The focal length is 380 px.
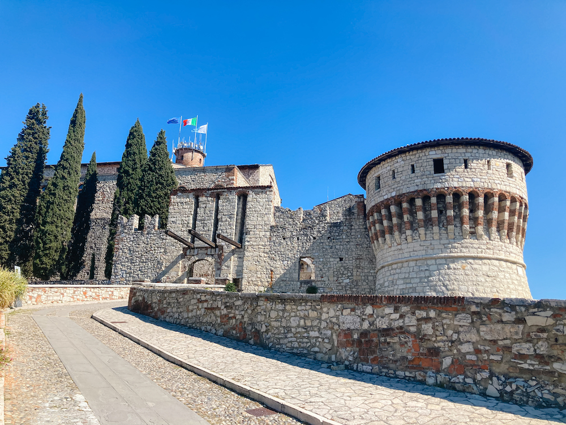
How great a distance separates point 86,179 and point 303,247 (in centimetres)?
2389

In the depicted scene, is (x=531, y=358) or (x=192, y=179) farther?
(x=192, y=179)

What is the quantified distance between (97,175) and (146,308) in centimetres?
2994

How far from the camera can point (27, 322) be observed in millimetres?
12055

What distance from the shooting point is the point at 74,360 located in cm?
789

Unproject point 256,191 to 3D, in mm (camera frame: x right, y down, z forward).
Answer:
(-1791, -1414, 25250)

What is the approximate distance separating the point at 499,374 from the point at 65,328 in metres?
11.4

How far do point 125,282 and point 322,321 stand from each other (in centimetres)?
2161

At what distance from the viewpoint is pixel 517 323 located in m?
6.37

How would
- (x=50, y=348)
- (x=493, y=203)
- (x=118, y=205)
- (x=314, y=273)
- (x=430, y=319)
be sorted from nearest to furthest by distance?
(x=430, y=319) → (x=50, y=348) → (x=493, y=203) → (x=314, y=273) → (x=118, y=205)

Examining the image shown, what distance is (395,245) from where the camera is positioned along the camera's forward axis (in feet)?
56.2

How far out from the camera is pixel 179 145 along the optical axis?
146 feet

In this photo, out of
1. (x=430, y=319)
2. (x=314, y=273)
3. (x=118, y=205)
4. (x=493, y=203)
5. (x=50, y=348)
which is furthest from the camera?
(x=118, y=205)

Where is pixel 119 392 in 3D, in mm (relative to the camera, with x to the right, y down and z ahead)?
(-2645, 2920, 6141)

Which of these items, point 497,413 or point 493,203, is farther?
point 493,203

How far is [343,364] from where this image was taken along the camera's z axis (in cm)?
803

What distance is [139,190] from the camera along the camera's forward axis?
1165 inches

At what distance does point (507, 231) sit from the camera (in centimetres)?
1592

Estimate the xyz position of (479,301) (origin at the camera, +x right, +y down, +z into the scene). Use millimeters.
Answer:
(3514, 1593, 6773)

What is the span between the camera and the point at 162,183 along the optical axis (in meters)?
30.3

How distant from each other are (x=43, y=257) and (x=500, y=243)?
95.8ft

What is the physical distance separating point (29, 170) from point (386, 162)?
2798 centimetres

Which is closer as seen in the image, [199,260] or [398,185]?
[398,185]
